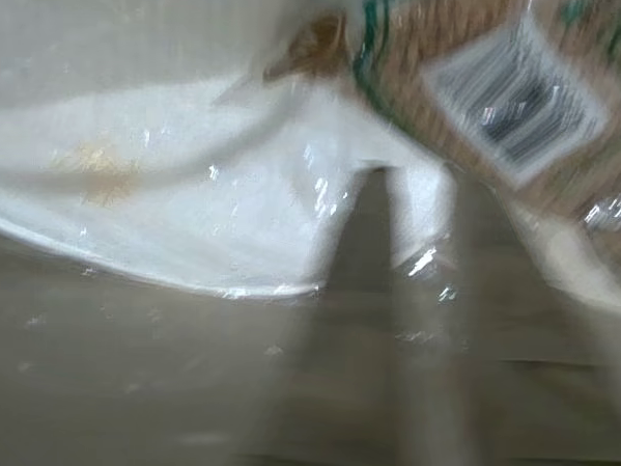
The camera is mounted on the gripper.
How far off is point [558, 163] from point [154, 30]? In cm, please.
11.6 cm
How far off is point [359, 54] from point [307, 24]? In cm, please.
2.3 cm
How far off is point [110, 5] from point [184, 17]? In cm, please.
1.8 cm
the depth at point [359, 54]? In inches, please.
6.5 in
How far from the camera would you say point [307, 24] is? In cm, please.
17.9 cm
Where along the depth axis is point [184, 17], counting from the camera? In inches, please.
7.0 in
